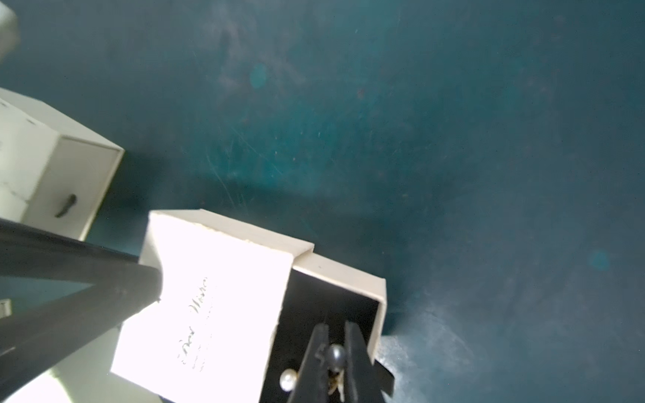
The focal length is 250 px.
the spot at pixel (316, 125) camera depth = 6 inches
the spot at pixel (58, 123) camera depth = 6 inches
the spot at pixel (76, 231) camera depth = 7 inches
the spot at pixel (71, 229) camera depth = 7 inches
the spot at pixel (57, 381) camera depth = 5 inches
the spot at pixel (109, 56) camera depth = 7 inches
